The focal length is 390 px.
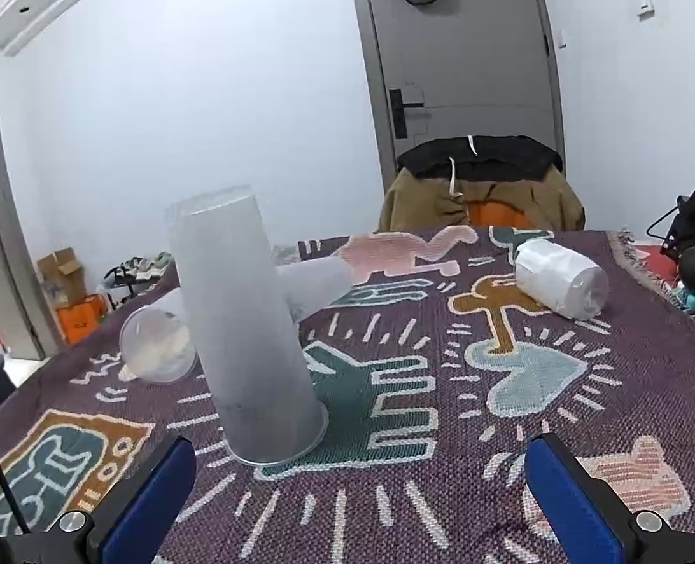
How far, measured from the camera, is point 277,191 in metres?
1.903

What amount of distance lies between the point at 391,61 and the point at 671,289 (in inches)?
63.34

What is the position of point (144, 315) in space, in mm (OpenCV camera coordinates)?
(-208, 29, 363)

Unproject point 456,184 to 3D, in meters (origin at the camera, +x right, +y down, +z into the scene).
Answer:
(0.320, -0.294, 1.113)

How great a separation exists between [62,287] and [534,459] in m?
2.885

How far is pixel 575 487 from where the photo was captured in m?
0.071

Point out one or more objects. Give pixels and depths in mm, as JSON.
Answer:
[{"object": "table", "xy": [693, 386], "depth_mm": 225}, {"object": "white roll", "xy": [561, 279], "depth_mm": 356}]

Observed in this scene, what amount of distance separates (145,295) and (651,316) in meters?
0.734

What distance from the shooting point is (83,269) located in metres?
2.257

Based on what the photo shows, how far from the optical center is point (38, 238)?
7.249 ft

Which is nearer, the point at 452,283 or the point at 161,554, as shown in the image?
the point at 161,554

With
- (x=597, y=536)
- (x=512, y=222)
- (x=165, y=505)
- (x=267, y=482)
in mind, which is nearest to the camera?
(x=597, y=536)

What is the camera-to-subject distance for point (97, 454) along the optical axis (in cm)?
27.9

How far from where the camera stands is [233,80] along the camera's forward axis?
170.8cm

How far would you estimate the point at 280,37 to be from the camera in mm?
1606

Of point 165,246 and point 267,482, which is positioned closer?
point 267,482

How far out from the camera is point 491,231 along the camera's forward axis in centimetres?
58.4

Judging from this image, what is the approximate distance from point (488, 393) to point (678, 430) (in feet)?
0.527
